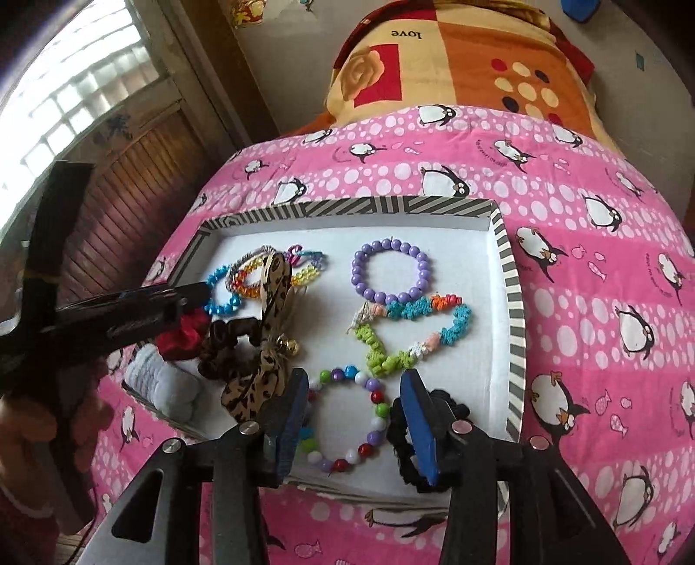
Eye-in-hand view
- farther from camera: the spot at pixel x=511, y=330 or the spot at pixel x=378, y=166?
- The spot at pixel x=378, y=166
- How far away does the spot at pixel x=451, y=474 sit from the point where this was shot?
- About 6.1cm
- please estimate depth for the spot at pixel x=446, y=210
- About 21.3cm
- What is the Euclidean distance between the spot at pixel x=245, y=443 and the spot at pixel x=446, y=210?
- About 22.4cm
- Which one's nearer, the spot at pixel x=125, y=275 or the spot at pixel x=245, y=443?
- The spot at pixel x=245, y=443
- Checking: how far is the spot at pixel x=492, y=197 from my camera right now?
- About 23.2cm
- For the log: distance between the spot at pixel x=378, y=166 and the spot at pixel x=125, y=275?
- About 50.2cm
